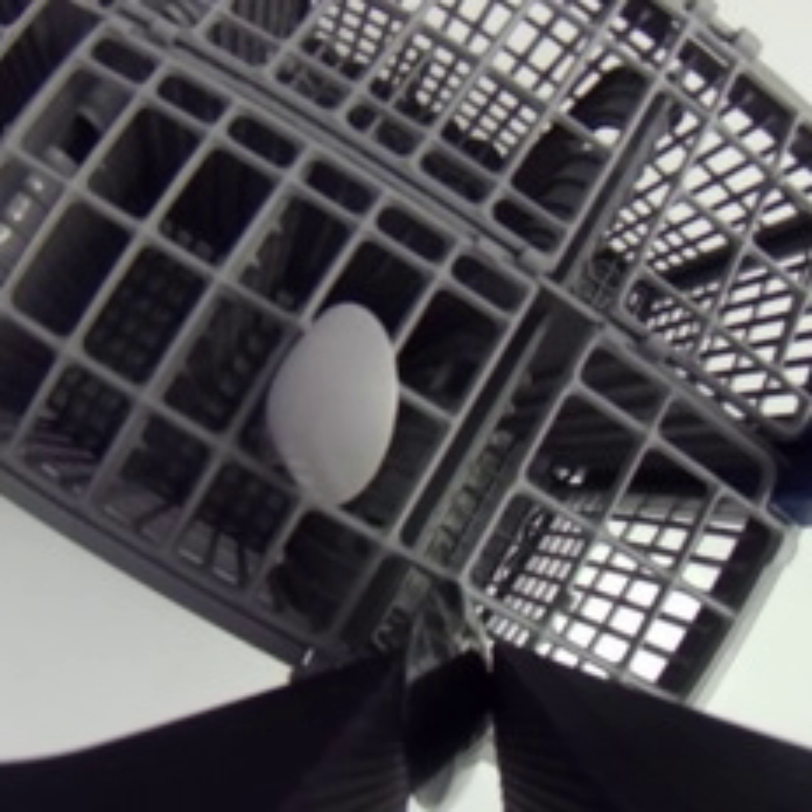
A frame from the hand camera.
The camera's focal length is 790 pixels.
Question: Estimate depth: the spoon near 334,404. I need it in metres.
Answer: The range from the camera to the spoon near 334,404 is 0.096 metres.

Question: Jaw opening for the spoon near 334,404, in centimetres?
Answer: Width-wise, the spoon near 334,404 comes in at 1.7 centimetres.

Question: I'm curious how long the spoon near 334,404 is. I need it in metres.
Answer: The longest measurement of the spoon near 334,404 is around 0.024 metres.

